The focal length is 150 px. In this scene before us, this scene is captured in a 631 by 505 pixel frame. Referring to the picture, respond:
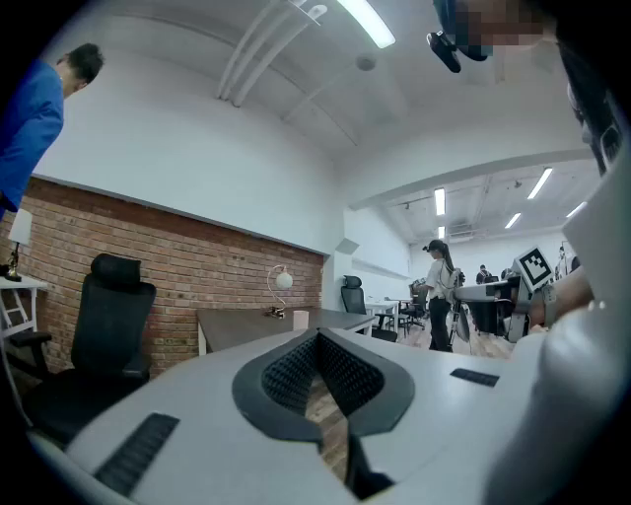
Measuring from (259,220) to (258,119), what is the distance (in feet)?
4.292

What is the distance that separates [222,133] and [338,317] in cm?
199.4

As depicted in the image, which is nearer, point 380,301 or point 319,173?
point 319,173

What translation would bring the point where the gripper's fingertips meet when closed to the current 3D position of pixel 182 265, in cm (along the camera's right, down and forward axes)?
(-100.5, 4.3, 78.7)

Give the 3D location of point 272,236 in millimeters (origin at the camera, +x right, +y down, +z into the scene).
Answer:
(-409, -158, 1369)

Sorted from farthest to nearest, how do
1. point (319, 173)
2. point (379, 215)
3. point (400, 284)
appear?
point (400, 284) > point (379, 215) > point (319, 173)

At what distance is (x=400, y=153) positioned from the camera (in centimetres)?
160.1

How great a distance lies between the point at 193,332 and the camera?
86.5 centimetres

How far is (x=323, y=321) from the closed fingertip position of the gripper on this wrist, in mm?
1036

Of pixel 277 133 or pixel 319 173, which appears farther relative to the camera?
pixel 319 173

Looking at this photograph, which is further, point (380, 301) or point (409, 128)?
point (380, 301)

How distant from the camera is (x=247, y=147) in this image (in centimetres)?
124.9

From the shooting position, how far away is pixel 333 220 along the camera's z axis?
2.052 m

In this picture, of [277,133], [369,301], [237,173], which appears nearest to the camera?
[237,173]

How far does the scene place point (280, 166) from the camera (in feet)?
5.046

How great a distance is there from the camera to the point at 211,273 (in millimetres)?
1052

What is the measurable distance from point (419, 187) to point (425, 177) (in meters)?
0.189

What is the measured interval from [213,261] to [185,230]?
0.336m

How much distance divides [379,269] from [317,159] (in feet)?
8.966

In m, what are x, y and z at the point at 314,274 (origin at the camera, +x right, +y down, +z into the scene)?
(-0.024, 0.282, 1.907)

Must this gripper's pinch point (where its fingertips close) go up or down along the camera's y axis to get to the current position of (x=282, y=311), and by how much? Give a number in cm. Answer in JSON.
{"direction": "down", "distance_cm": 42.1}

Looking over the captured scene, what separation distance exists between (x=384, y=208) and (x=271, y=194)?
3.396 m

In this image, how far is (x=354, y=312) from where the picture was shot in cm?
175.2

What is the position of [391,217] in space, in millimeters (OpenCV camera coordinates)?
(2360, -1103, 4264)

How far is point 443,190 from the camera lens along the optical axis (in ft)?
7.964

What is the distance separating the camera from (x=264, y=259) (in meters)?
1.427

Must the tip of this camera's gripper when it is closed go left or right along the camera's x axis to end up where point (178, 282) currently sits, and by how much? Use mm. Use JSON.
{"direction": "left", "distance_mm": 1018}
